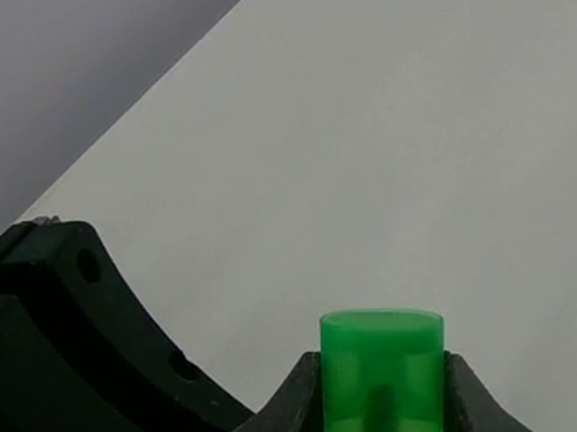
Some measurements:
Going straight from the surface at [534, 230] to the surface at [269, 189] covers 7.9 inches.
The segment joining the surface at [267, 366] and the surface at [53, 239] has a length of 11.6 inches.
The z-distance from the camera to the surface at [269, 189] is 20.6 inches.
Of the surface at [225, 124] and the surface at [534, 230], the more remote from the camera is the surface at [225, 124].
